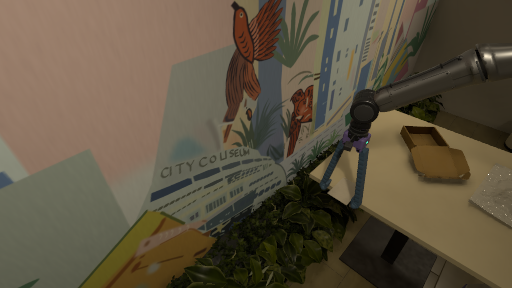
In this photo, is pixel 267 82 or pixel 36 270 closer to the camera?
pixel 36 270

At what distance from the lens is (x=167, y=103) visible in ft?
2.879

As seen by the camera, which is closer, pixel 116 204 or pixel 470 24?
pixel 116 204

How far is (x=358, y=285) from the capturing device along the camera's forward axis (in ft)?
5.209

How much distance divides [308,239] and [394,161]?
70.3 cm

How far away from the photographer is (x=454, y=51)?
2.720 metres

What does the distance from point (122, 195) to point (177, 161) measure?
0.708 feet

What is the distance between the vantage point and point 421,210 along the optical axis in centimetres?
108.3

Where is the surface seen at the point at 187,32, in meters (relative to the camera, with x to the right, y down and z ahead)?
(-0.205, -0.333, 0.819)

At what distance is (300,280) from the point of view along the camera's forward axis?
147.9cm

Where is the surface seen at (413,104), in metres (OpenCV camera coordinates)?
(1.468, -0.368, 2.556)

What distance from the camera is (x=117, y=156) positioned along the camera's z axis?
830 millimetres

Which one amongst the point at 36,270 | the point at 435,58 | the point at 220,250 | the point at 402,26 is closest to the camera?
the point at 36,270

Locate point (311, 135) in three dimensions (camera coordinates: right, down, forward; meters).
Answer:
(0.368, -0.056, 1.817)

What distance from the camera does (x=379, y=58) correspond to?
6.949 ft

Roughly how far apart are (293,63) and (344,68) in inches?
23.21

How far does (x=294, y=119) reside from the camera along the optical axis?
1.547 meters

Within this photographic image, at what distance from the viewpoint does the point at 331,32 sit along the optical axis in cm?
142.5

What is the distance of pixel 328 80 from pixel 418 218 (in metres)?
0.910

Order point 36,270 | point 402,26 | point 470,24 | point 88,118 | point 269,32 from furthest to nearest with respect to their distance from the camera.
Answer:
point 470,24 > point 402,26 > point 269,32 > point 36,270 > point 88,118

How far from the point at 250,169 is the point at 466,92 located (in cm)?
266.4

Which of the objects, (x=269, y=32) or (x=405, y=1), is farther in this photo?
(x=405, y=1)

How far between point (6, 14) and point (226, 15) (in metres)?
0.559
